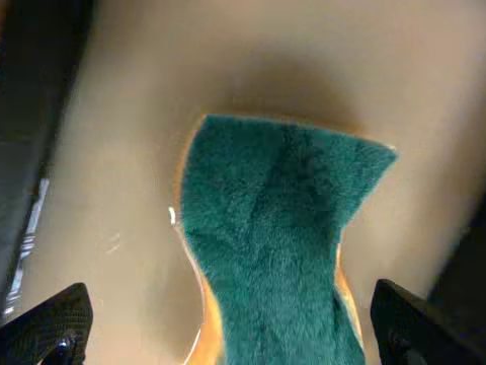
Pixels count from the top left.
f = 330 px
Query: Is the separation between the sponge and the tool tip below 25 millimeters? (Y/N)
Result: N
